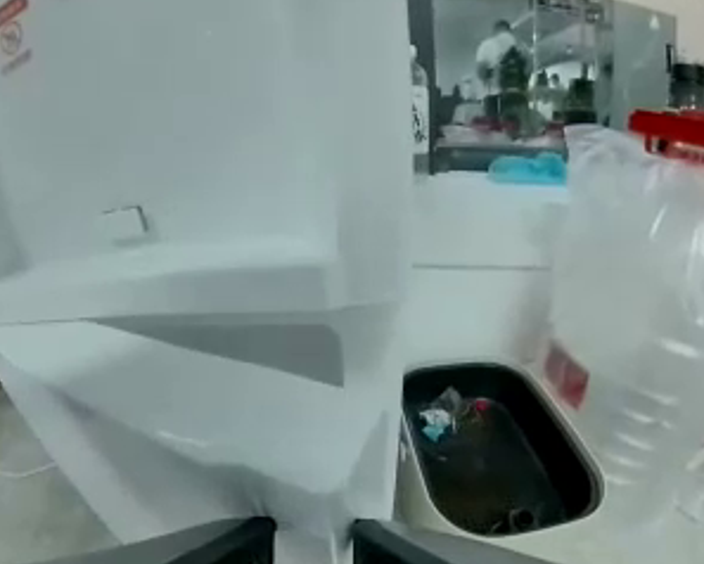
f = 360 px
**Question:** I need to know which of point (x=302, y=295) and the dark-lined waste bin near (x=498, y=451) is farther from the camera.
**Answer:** the dark-lined waste bin near (x=498, y=451)

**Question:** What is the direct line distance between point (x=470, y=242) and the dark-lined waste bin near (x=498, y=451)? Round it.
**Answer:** about 11 inches

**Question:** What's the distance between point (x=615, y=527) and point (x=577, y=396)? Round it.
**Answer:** about 9 inches

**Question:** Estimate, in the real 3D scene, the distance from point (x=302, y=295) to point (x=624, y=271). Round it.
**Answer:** about 13 inches

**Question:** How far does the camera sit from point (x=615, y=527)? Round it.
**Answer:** about 14 inches

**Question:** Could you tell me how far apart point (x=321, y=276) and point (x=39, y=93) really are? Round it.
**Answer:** about 7 inches

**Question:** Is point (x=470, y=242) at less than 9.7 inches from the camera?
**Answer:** no

